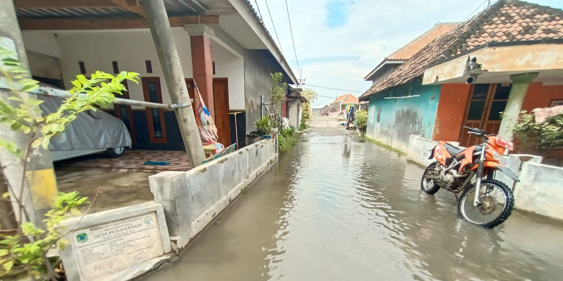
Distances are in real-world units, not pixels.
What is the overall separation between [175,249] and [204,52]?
3.53 meters

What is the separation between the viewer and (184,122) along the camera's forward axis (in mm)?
3225

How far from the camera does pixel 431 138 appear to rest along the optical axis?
6.43m

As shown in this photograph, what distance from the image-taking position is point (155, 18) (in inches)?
109

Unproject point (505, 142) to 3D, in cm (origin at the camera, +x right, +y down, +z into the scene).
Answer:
(322, 3, 295)

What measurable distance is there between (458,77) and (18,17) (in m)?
9.60

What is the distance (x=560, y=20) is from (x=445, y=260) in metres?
7.38

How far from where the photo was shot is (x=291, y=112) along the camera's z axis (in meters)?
17.3

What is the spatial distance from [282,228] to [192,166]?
5.86ft

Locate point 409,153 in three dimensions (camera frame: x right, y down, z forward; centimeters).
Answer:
(432, 44, 692)

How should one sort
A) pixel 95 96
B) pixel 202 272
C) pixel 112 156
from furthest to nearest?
pixel 112 156, pixel 202 272, pixel 95 96

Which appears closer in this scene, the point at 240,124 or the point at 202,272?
the point at 202,272

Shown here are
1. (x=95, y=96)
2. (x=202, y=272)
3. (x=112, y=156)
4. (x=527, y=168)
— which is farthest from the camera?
(x=112, y=156)

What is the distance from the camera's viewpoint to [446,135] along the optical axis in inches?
248

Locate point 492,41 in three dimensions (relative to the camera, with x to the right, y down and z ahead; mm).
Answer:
(5614, -2646, 5438)

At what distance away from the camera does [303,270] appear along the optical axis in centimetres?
223

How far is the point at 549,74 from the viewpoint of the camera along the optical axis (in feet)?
15.3

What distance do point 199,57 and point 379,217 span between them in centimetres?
451

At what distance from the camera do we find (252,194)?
4.23m

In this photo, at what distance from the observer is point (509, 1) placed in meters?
6.25

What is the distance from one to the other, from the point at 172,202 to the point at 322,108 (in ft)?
193

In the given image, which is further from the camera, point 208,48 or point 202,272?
point 208,48

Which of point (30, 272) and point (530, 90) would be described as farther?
point (530, 90)
